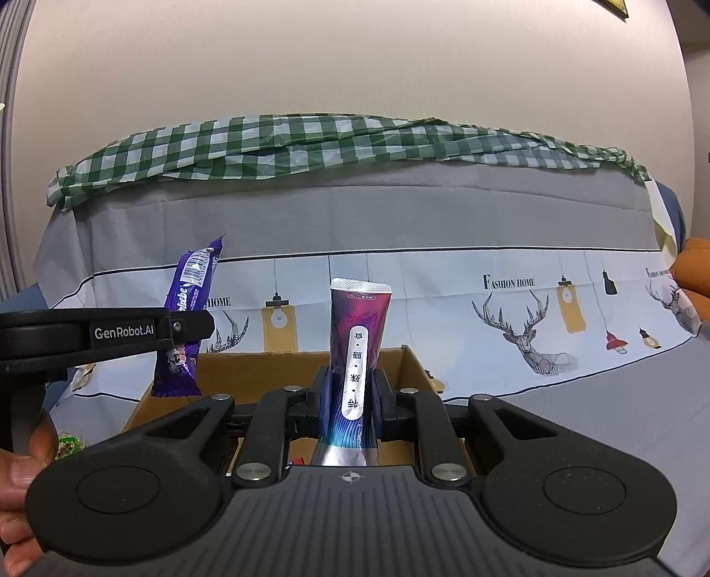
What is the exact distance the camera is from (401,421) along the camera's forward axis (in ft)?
0.296

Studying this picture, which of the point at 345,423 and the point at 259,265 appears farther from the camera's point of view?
the point at 259,265

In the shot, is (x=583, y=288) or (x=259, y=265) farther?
(x=583, y=288)

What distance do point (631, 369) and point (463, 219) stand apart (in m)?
0.485

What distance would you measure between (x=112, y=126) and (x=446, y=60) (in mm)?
876

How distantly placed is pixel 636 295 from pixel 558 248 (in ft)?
1.013

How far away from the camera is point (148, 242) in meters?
0.542

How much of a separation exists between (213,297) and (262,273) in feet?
0.345

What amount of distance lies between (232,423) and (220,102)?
31.02 inches

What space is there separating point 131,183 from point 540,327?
868mm

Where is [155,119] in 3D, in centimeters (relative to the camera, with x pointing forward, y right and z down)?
(61.5, -47.8, -43.6)

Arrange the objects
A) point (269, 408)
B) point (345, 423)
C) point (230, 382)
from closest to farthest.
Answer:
point (269, 408) → point (345, 423) → point (230, 382)

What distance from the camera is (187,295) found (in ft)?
0.649

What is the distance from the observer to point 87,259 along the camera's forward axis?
0.500 meters

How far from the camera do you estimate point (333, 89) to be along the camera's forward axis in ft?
2.179

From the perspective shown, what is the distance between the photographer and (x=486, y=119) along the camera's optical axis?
0.727m

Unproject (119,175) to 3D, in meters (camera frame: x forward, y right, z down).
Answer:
(0.496, -0.454, -0.240)

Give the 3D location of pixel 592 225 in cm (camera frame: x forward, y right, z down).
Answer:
(67.8, 61.8, -18.9)

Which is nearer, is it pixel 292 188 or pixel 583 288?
pixel 292 188

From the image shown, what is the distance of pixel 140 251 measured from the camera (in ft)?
1.764

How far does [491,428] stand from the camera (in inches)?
2.80

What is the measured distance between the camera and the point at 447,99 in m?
0.700

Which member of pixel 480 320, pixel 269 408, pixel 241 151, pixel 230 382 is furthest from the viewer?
pixel 480 320
